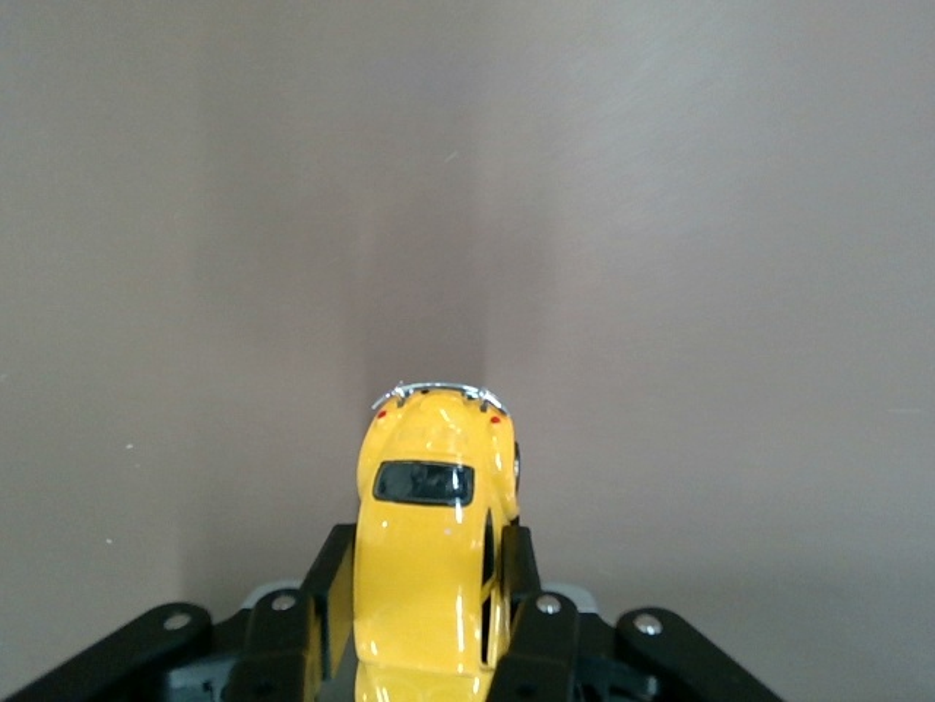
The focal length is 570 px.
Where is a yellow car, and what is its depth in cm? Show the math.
Location: (440, 454)
Endpoints: (356, 540), (499, 545)
Span in pixels = √((499 − 356)² + (545 − 540)²) = 143 px
Actual span ≈ 3.7 cm
Distance from the camera = focal length × actual span ÷ span in pixels = 570 × 3.7 ÷ 143 = 14.7 cm
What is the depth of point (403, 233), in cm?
22.5
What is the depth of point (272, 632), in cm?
10.6
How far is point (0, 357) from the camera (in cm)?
23.5
